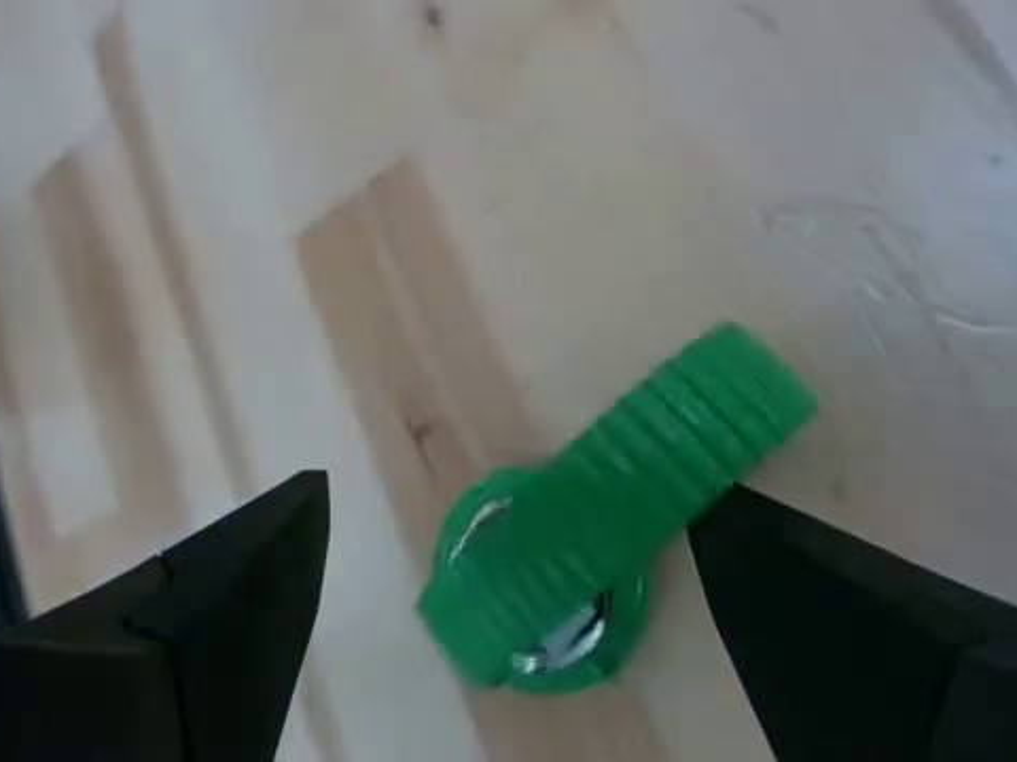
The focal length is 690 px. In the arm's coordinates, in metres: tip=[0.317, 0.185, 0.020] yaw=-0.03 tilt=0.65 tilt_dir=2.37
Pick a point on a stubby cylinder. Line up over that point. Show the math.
Stubby cylinder: pixel (615, 528)
Where the gripper would land: (513, 501)
Gap right in the image: about 0.018 m
Gap up in the image: about -0.002 m
Image right, in the arm's axes = (cos(yaw), sin(yaw)) = (cos(-0.03), sin(-0.03)) = (1.000, -0.030)
Image up, in the arm's axes = (-sin(yaw), cos(yaw)) = (0.030, 1.000)
Move = gap right * image right + gap up * image up = 0.018 * (1.000, -0.030) + (-0.002) * (0.030, 1.000) = (0.018, -0.003) m
New position = tip + move = (0.317, 0.185) + (0.018, -0.003) = (0.335, 0.182) m
Distance to move = sqrt(0.018^2 + (-0.003)^2) = 0.018 m
Lined up to begin with (within 0.02 m)? 0.018 < 0.02, so yes
